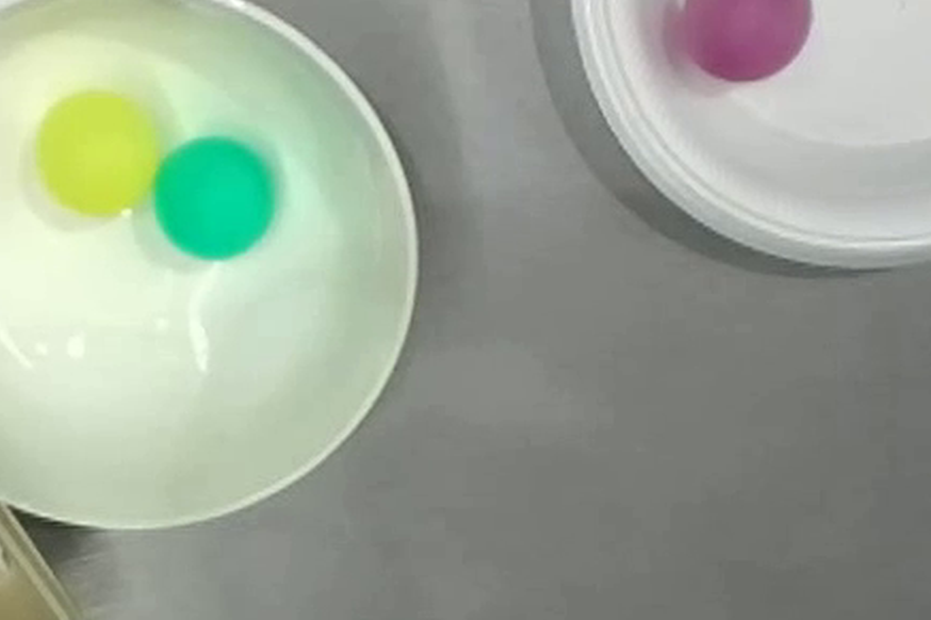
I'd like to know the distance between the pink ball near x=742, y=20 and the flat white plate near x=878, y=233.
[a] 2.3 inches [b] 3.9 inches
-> b
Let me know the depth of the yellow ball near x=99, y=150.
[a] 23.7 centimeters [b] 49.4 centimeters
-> b
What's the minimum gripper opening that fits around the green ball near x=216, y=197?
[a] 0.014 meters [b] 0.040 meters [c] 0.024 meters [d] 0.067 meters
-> b
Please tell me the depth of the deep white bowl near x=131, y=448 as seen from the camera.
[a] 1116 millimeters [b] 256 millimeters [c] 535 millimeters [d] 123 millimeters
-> c
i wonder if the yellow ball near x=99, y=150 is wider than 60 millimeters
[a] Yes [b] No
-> b
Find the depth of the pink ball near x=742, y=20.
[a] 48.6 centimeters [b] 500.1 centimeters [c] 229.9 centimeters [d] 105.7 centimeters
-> a
